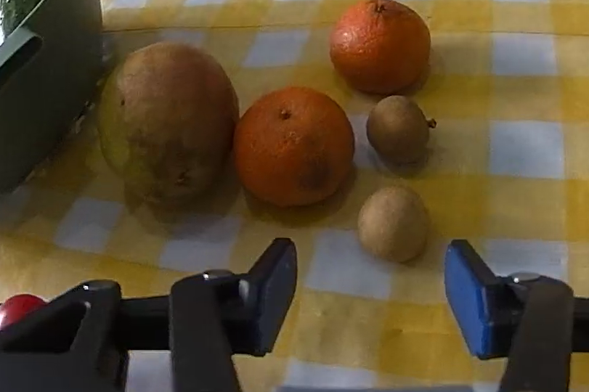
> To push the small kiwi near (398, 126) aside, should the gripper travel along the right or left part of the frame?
right
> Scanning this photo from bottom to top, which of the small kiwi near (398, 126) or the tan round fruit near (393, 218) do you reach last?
the small kiwi
